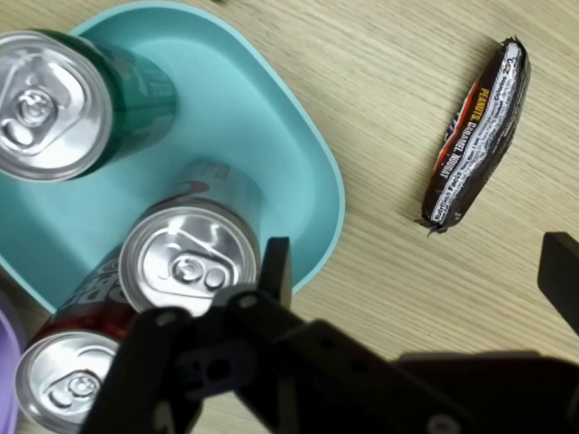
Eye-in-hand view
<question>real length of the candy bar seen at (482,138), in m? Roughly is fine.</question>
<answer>Approximately 0.11 m.</answer>
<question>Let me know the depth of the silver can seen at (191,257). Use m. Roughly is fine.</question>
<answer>It's roughly 0.18 m from the lens.</answer>
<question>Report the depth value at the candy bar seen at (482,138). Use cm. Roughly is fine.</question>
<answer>Close to 27 cm.</answer>
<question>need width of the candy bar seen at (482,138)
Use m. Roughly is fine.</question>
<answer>I'd estimate 0.04 m.</answer>
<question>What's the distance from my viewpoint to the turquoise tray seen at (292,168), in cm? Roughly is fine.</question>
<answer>Close to 29 cm.</answer>
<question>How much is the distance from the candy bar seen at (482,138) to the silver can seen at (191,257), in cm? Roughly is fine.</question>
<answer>I get 18 cm.</answer>
